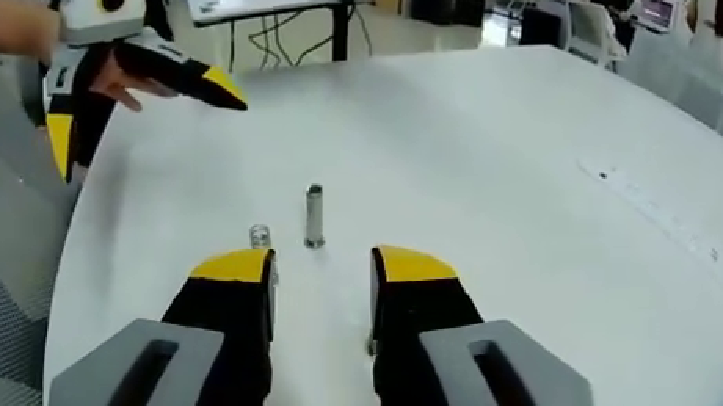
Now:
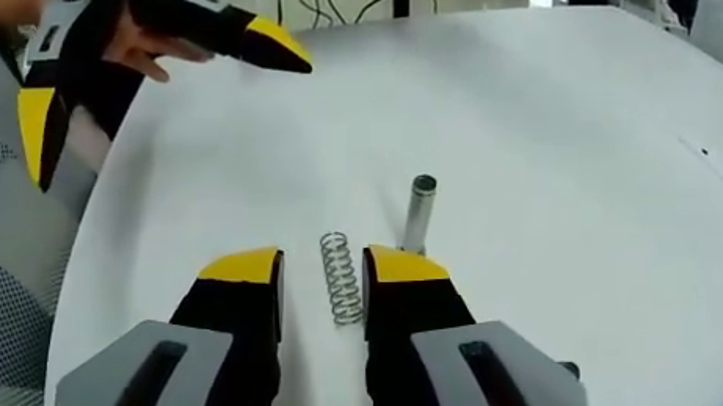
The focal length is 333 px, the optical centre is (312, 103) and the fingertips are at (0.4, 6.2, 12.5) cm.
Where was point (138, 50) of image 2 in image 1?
[119, 85]
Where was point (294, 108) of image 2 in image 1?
[241, 140]
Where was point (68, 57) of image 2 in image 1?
[76, 92]
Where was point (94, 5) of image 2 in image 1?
[91, 52]
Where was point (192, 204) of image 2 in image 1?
[159, 212]
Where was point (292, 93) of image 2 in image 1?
[240, 126]
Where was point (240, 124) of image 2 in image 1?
[197, 150]
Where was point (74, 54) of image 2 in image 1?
[78, 89]
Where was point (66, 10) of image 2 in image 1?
[71, 55]
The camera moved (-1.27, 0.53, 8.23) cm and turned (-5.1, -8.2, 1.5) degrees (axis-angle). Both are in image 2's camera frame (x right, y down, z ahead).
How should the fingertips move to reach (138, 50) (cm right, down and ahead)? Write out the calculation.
Same point in image 1: (119, 85)
Lens distortion: too large to triangulate
Depth ~ 24.3 cm
Right of the camera ~ -14.1 cm
Down from the camera ~ -4.3 cm
From the fingertips = (right, down, depth) - fingertips = (-14.1, -4.3, 24.3) - (0.4, 6.2, 12.5) = (-14.5, -10.5, 11.8) cm
Between the fingers? no
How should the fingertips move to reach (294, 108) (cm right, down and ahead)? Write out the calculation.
Same point in image 1: (241, 140)
Lens distortion: small
Corrected for the turn = (241, 140) rotated by (5.1, 8.2, -1.5) degrees = (291, 111)
Shift in x = 291 - 294 = -3 px, too small to triangulate
Depth ~ 32.1 cm
Right of the camera = (x - centre x) * depth / focal length = (294 - 312) * 32.1 / 333 = -1.7 cm
Down from the camera = (y - centre y) * depth / focal length = (108 - 103) * 32.1 / 333 = 0.5 cm
From the fingertips = (right, down, depth) - fingertips = (-1.7, 0.5, 32.1) - (0.4, 6.2, 12.5) = (-2.1, -5.7, 19.6) cm
Between the fingers? no
